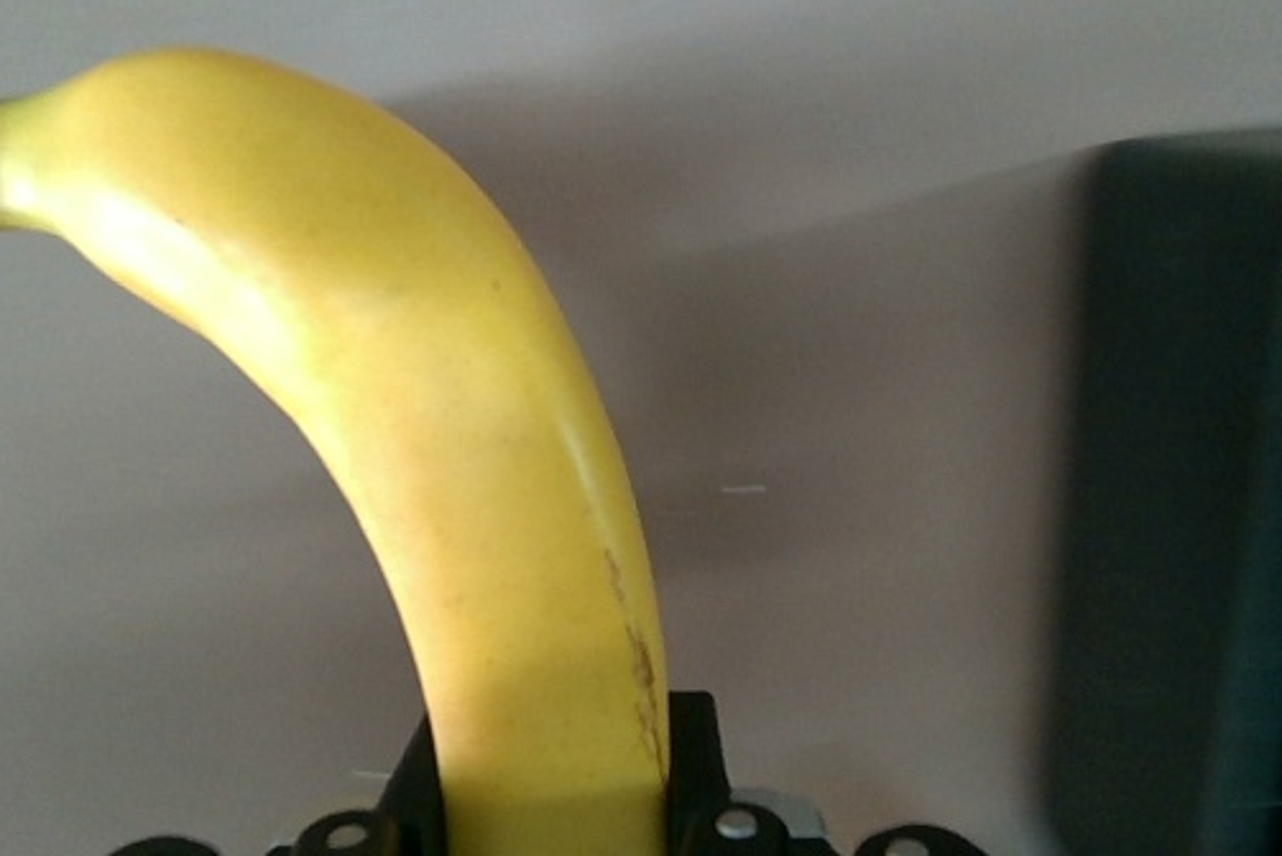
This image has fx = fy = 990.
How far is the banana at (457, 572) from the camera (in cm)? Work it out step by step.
Actual size ≈ 12.4 cm
Edge pixels: (85, 72), (663, 848)
Size in the image = √((663 − 85)² + (848 − 72)²) = 968 px
Distance = focal length × actual size ÷ size in the image = 990 × 12.4 ÷ 968 = 12.7 cm
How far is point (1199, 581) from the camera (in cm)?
20.3
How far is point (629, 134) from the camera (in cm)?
24.4
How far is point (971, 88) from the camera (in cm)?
24.4
